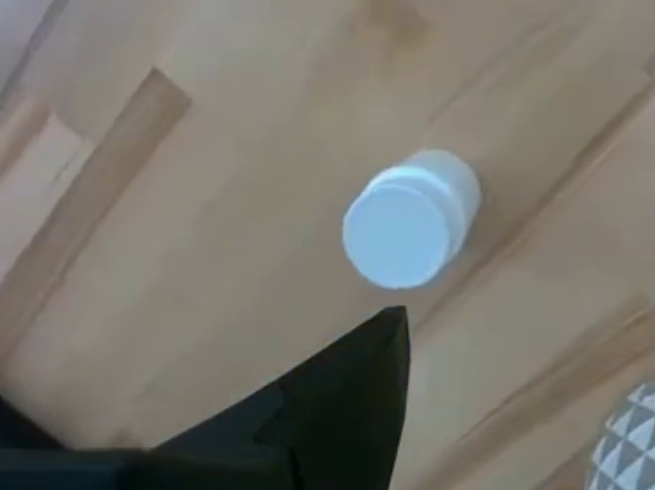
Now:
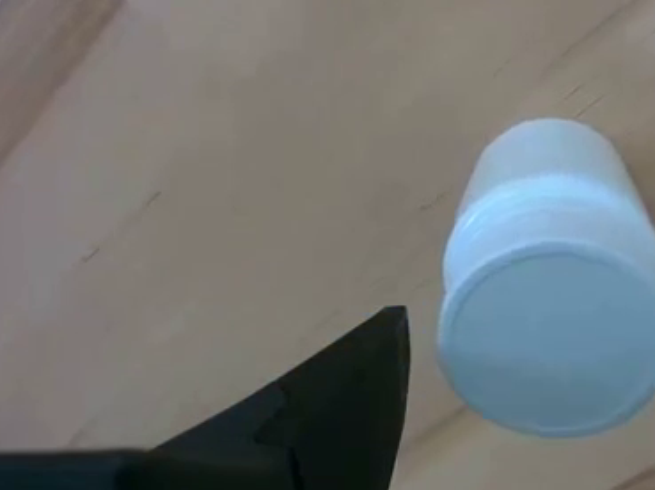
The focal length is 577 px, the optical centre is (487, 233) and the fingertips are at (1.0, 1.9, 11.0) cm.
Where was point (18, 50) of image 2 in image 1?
[130, 134]
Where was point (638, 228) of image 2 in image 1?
[457, 199]
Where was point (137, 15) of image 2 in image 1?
[200, 108]
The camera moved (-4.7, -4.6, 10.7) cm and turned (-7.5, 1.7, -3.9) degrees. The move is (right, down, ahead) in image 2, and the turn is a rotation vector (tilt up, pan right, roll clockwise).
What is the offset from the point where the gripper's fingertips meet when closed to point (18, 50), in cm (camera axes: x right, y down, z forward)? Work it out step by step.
Same point in image 1: (130, 134)
Lens distortion: small
Corrected for the turn = (130, 134) rotated by (7.5, -1.7, 3.9) degrees = (103, 25)
Parallax in x = 103 − 18 = 85 px
Pixels from centre = 103 − 487 = -384 px
Depth = (focal length × move right − pixels from centre × move ahead) ÷ parallax = (577 × (-4.7) − (-384) × 10.7) ÷ 85 = (-2711.9 − (-4108.8)) ÷ 85 = 1396.9 ÷ 85 = 16.4 cm
Right of the camera ≈ -13.5 cm
Down from the camera ≈ -5.3 cm
From the fingertips = (right, down, depth) − fingertips = (-13.5, -5.3, 16.4) − (1.0, 1.9, 11.0) = (-14.5, -7.2, 5.4) cm
Between the fingers? no
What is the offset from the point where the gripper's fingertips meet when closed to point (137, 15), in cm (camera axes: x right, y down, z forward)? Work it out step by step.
Same point in image 1: (200, 108)
Lens distortion: small
Corrected for the turn = (200, 108) rotated by (7.5, -1.7, 3.9) degrees = (178, 2)
Parallax in x = 178 − 137 = 41 px
Pixels from centre = 178 − 487 = -309 px
Depth = (focal length × move right − pixels from centre × move ahead) ÷ parallax = (577 × (-4.7) − (-309) × 10.7) ÷ 41 = (-2711.9 − (-3306.3)) ÷ 41 = 594.4 ÷ 41 = 14.5 cm
Right of the camera ≈ -8.9 cm
Down from the camera ≈ -5.6 cm
From the fingertips = (right, down, depth) − fingertips = (-8.9, -5.6, 14.5) − (1.0, 1.9, 11.0) = (-9.9, -7.5, 3.5) cm
Between the fingers? no
